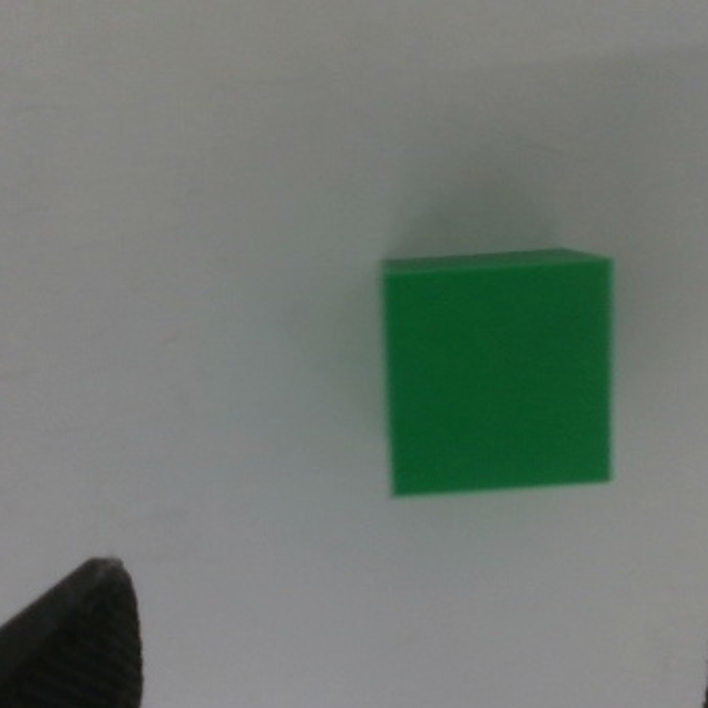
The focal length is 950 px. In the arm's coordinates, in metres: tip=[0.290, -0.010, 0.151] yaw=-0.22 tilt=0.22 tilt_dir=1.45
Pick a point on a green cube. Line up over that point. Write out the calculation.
Green cube: pixel (495, 315)
Where the gripper would land: (416, 468)
Gap right in the image ≈ 0.016 m
Gap up in the image ≈ 0.033 m
Image right, in the arm's axes = (cos(yaw), sin(yaw)) = (cos(-0.22), sin(-0.22)) = (0.976, -0.218)
Image up, in the arm's axes = (-sin(yaw), cos(yaw)) = (0.218, 0.976)
Move = gap right × image right + gap up × image up = 0.016 × (0.976, -0.218) + 0.033 × (0.218, 0.976) = (0.023, 0.029) m
New position = tip + move = (0.290, -0.010) + (0.023, 0.029) = (0.313, 0.019) m
Length of the move = √(0.023² + 0.029²) = 0.037 m
Already lined up (within 0.02 m)? 0.037 ≥ 0.02, so no
